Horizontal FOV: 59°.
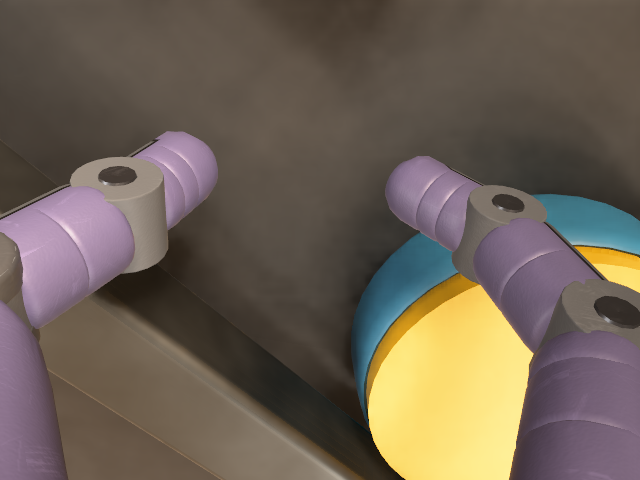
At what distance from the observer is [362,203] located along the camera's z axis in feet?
0.574

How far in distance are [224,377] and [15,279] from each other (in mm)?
84

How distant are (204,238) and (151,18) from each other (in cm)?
6.7

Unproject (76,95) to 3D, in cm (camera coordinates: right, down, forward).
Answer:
(-6.7, -4.0, 15.7)

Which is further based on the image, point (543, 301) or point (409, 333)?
point (409, 333)

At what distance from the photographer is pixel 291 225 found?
0.587ft

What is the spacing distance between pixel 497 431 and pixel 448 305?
51mm

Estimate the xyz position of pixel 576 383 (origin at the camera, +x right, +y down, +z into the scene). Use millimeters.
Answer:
(35, 20, 78)

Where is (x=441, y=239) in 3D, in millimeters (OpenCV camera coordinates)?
(27, 0, 124)

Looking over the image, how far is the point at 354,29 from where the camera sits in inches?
5.81

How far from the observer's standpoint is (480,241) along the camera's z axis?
0.380 ft

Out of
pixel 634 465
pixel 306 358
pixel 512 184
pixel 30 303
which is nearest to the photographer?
pixel 634 465

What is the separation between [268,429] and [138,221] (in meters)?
0.087

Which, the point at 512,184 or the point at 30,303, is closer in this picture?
the point at 30,303

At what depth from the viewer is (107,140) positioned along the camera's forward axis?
0.164 metres

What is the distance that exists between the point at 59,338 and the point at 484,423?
12.4 centimetres

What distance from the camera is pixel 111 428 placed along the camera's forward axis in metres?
0.229

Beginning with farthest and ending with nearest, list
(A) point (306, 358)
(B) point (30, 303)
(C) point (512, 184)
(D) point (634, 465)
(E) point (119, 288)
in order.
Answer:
(A) point (306, 358) → (C) point (512, 184) → (E) point (119, 288) → (B) point (30, 303) → (D) point (634, 465)

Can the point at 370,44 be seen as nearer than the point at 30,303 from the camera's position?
No

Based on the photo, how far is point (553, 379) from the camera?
8.1cm

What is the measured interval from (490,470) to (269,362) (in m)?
0.081

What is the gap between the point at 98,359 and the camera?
0.499ft

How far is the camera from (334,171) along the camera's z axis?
0.169 meters
